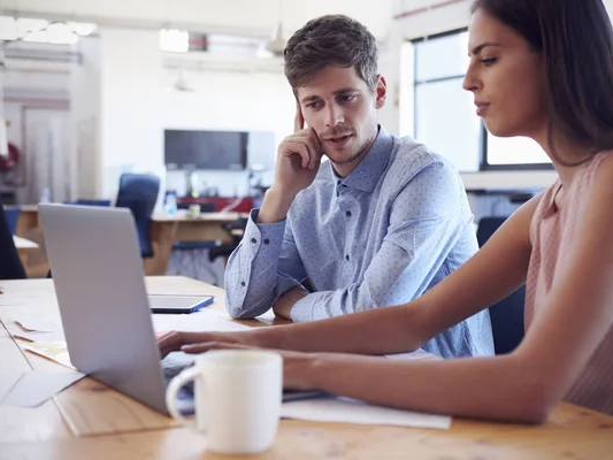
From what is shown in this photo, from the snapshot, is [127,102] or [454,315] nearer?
[454,315]

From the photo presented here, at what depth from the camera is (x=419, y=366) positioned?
34.1 inches

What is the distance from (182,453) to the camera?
0.73m

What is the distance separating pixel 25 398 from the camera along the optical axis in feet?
3.10

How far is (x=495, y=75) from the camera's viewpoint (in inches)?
44.2

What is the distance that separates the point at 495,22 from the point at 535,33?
0.06 meters

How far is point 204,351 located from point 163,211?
815cm

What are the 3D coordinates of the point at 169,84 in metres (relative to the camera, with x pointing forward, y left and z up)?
(11.85, 2.08, 2.21)

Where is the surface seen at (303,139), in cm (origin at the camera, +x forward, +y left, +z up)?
(179, 1, 21)

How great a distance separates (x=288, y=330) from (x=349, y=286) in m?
0.39

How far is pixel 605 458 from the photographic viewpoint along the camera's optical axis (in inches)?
28.7

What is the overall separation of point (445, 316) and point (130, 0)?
315 inches

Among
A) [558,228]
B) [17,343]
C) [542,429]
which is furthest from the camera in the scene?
[17,343]

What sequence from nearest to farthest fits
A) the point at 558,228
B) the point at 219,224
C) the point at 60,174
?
the point at 558,228 → the point at 219,224 → the point at 60,174

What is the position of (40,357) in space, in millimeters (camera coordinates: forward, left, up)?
(1215, 413, -198)

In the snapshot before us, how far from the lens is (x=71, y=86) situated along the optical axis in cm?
1129

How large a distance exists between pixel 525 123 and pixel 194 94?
1103 centimetres

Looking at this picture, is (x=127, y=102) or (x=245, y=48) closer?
(x=127, y=102)

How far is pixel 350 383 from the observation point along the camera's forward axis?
2.89ft

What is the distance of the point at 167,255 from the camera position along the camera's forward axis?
7.47m

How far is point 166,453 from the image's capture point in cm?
73

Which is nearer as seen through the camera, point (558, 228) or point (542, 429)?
point (542, 429)

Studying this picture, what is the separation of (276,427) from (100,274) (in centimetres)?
30
